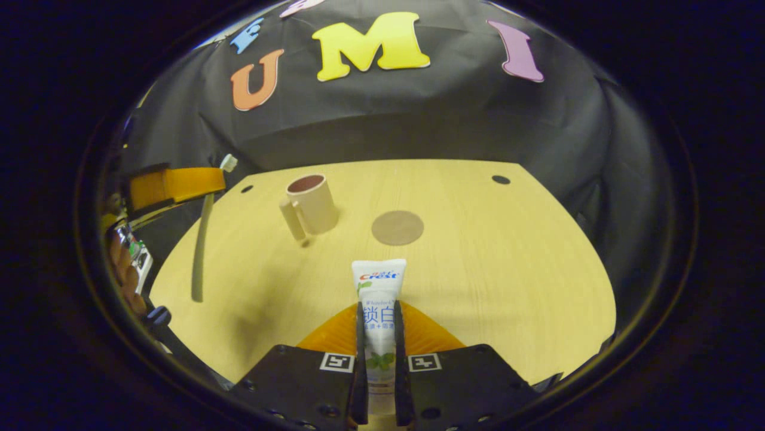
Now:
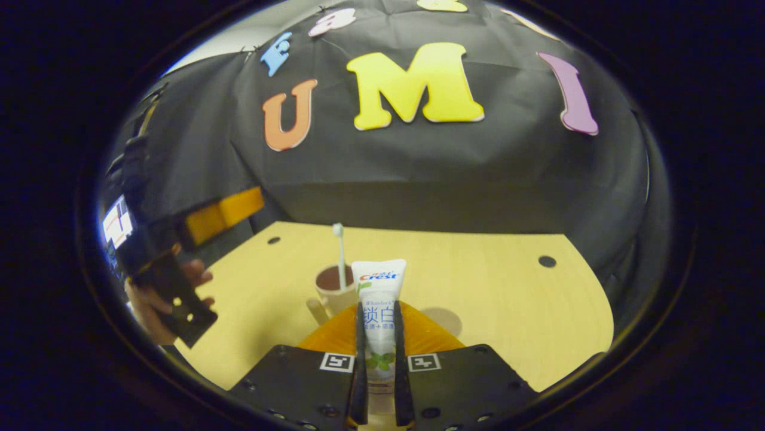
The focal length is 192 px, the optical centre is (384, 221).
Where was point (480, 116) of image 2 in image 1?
[427, 63]
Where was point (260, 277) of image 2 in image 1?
[239, 217]
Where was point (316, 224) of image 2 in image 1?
[285, 169]
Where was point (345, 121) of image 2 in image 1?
[309, 76]
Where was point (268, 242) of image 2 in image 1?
[242, 191]
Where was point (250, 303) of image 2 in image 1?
[232, 239]
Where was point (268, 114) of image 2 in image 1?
[236, 82]
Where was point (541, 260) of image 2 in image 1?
[496, 179]
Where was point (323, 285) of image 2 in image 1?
[296, 192]
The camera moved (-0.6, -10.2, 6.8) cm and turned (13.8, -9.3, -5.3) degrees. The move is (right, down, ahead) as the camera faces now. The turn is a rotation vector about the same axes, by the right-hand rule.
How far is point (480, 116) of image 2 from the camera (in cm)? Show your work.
Same point in image 1: (427, 63)
Lens distortion: too large to triangulate
Depth ~ 34.0 cm
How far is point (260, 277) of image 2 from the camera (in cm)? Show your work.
Same point in image 1: (239, 217)
Lens distortion: too large to triangulate
Depth ~ 39.4 cm
